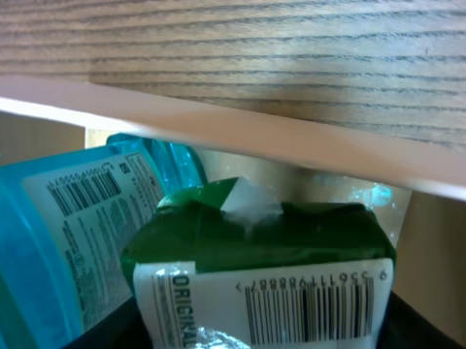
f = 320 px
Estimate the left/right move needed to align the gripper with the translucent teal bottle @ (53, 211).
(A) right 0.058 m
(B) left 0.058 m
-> B
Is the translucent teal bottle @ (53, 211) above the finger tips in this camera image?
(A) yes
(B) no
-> A
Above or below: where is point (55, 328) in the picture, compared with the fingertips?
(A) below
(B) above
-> A
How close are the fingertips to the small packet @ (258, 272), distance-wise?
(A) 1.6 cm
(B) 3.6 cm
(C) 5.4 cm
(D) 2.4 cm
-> B
